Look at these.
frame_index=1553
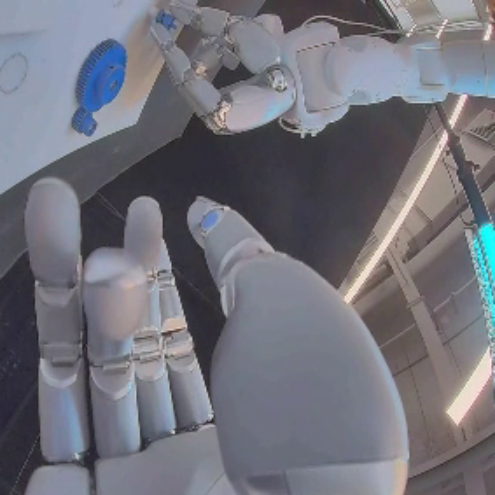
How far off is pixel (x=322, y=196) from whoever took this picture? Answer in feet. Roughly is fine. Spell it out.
four feet

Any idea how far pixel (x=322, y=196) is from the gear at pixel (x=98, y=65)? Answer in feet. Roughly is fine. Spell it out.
four feet

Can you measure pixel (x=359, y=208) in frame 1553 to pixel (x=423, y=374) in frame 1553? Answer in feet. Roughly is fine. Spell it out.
five feet

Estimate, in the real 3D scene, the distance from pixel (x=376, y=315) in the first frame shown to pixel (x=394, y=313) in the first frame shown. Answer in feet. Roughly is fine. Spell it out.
one foot

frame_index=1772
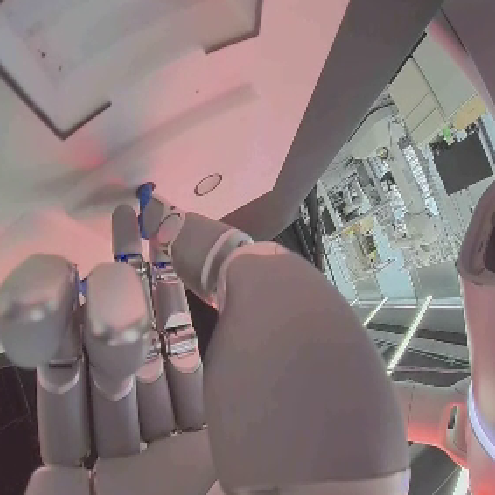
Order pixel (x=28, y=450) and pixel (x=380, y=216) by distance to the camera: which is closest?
pixel (x=28, y=450)

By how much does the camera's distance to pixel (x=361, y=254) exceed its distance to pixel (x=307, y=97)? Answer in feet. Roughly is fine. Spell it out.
nine feet

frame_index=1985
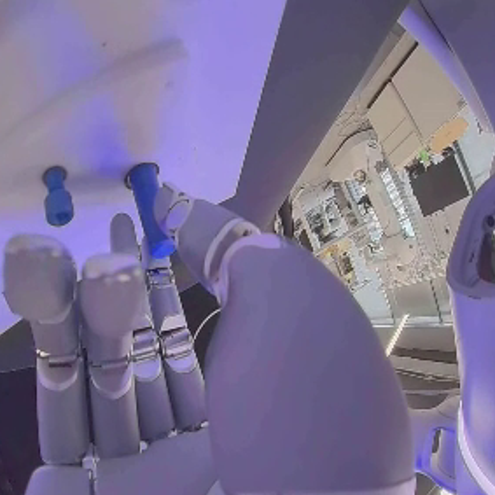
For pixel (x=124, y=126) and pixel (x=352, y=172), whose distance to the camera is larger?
pixel (x=352, y=172)

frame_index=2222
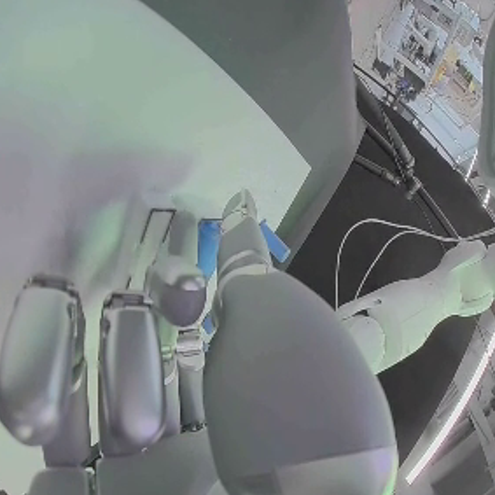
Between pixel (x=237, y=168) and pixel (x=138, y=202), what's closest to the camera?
pixel (x=138, y=202)

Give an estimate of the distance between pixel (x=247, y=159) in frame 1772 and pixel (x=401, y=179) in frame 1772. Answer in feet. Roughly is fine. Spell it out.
nine feet

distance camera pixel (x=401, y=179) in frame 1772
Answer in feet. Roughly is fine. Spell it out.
eight feet

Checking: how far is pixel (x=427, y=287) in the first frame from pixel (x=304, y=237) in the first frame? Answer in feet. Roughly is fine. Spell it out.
five feet

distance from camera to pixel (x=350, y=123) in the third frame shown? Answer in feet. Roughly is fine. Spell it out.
seven feet

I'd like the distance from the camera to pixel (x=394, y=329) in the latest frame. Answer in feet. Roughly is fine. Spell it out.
one foot

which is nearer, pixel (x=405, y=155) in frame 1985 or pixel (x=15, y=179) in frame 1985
pixel (x=15, y=179) in frame 1985

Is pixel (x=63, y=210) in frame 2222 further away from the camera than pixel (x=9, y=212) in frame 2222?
yes

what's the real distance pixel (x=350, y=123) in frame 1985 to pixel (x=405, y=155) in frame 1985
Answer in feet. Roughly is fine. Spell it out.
two feet

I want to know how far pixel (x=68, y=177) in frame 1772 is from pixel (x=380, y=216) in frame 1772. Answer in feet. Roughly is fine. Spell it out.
twelve feet

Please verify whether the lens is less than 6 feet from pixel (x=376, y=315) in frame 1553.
no

